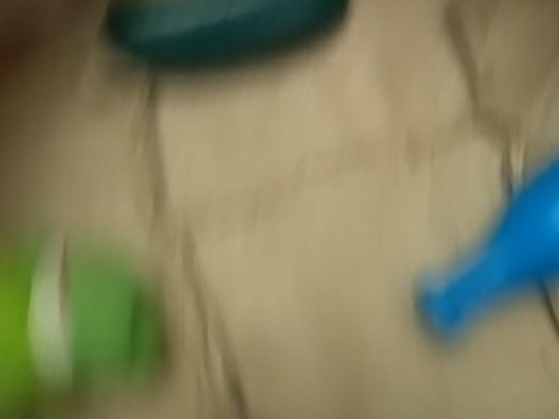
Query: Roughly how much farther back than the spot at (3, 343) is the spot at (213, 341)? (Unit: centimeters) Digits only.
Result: 3.6
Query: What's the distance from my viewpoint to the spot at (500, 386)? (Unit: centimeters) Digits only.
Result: 20.4
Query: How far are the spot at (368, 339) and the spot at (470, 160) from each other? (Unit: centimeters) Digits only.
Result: 6.2
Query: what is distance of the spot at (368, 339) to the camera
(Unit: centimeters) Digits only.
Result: 20.5
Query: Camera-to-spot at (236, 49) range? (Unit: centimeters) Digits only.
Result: 20.2
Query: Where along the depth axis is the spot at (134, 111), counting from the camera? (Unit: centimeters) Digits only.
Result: 20.8
